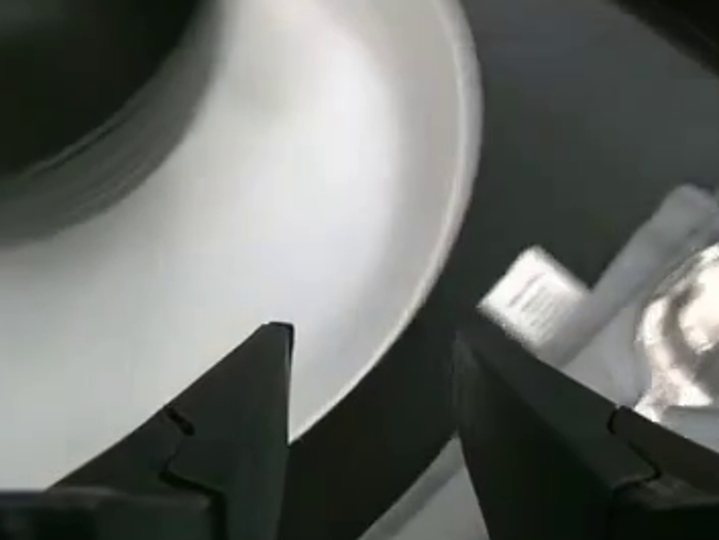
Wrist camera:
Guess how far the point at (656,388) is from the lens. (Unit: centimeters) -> 19.8
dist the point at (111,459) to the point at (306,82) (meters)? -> 0.182
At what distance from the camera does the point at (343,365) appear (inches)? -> 7.2
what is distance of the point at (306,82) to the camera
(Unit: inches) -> 8.9
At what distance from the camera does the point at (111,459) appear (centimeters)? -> 6.5
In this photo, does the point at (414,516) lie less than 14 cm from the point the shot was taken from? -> no
